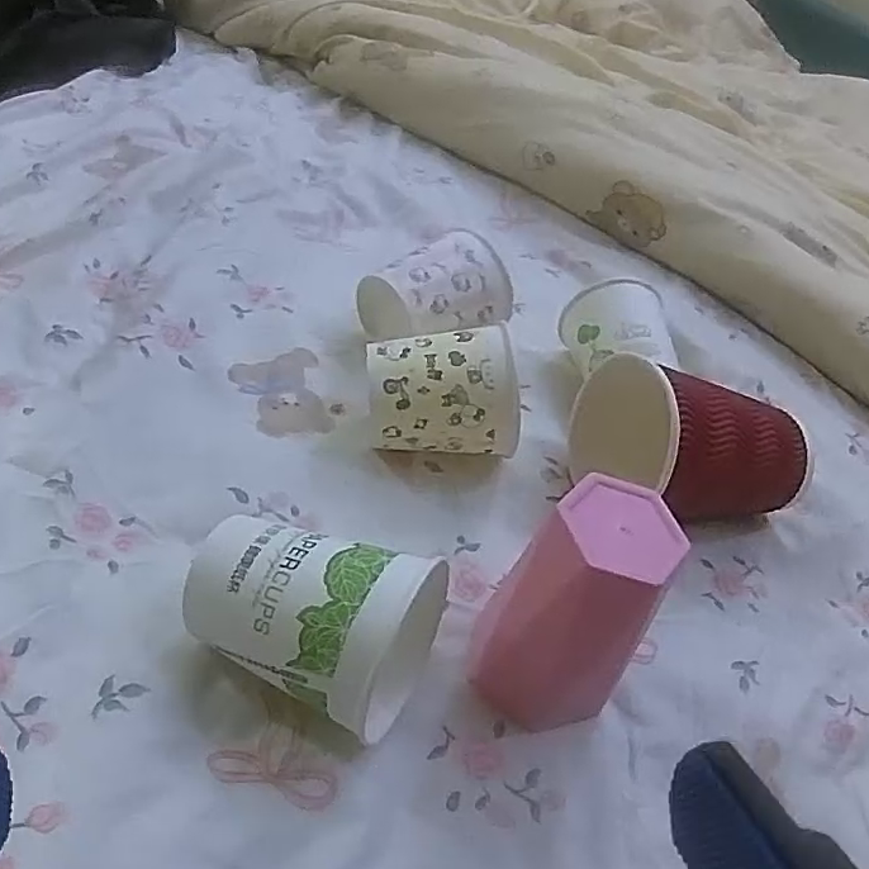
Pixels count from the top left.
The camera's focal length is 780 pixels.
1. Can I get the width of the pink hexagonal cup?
2.1 in.
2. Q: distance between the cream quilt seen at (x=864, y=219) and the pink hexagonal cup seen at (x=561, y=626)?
25.1 in.
